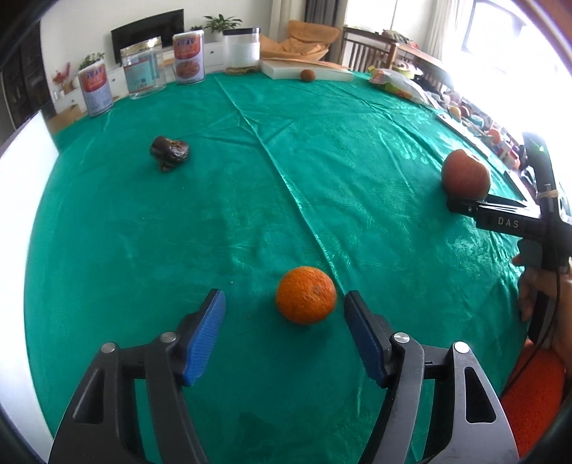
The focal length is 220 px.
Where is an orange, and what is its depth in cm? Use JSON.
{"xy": [304, 292], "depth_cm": 10.1}
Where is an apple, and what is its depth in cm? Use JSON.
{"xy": [465, 176], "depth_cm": 16.6}
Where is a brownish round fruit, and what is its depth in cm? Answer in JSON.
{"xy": [306, 76], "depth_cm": 35.8}
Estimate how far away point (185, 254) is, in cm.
13.6
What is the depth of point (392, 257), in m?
0.148
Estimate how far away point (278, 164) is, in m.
0.196
